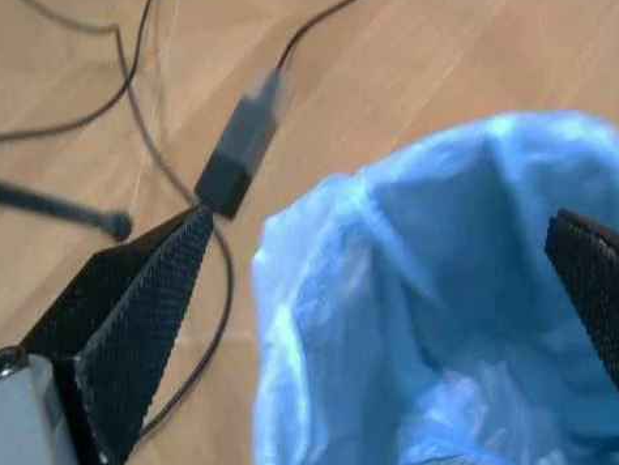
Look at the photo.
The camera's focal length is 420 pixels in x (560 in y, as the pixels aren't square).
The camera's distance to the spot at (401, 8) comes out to sixty-one centimetres.
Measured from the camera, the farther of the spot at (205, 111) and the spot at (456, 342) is the spot at (205, 111).
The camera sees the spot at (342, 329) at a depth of twenty-seven centimetres.
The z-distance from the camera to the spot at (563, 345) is thirty-one centimetres.
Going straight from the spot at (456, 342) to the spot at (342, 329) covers sixteen centimetres.
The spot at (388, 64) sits fifty-eight centimetres from the camera.
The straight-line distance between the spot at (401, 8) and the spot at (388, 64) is eight centimetres.
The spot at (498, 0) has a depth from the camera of fifty-six centimetres.
